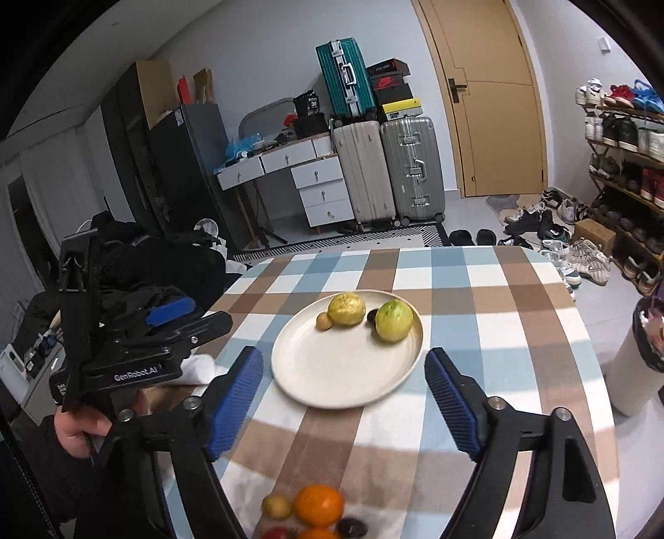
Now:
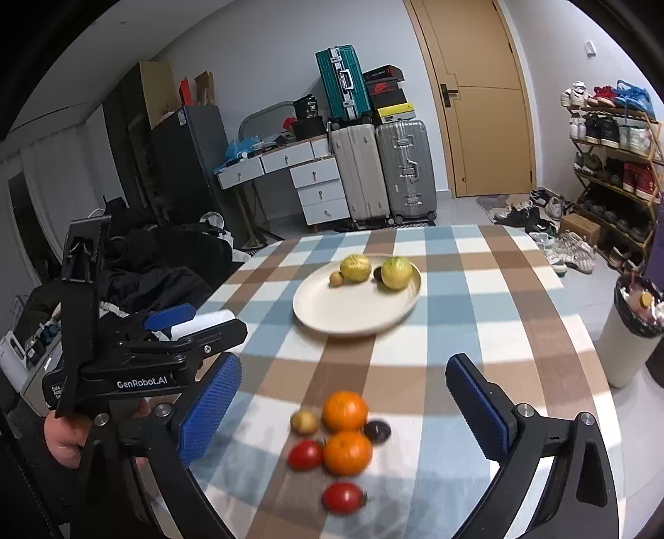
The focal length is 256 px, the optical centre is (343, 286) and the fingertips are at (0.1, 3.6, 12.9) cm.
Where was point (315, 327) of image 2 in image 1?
[293, 395]
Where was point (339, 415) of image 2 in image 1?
[310, 512]
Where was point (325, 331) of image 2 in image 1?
[305, 401]
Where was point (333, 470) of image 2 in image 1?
out of view
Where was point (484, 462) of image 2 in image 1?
out of view
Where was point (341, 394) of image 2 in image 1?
[315, 488]
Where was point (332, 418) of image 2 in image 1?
[303, 513]
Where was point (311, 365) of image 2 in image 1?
[289, 434]
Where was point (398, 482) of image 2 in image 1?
out of view
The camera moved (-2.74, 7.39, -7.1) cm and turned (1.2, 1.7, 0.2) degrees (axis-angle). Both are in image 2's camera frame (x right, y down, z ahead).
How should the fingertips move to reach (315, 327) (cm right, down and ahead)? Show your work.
In image 1: (293, 395)
Lens distortion: too large to triangulate
Depth ≈ 34.0 cm
Right of the camera ≈ -3.9 cm
Down from the camera ≈ 5.5 cm
From the fingertips = (right, down, depth) - fingertips = (-3.9, 5.5, 34.0) - (0.1, 3.6, 12.9) = (-4.0, 1.9, 21.1) cm
Between the fingers? no
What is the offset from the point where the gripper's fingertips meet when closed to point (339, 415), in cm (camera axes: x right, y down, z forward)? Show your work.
In image 1: (310, 512)
Lens distortion: too large to triangulate
Depth ≈ 21.3 cm
Right of the camera ≈ -0.4 cm
Down from the camera ≈ 11.8 cm
From the fingertips = (right, down, depth) - fingertips = (-0.4, 11.8, 21.3) - (0.1, 3.6, 12.9) = (-0.5, 8.2, 8.4) cm
Between the fingers? no
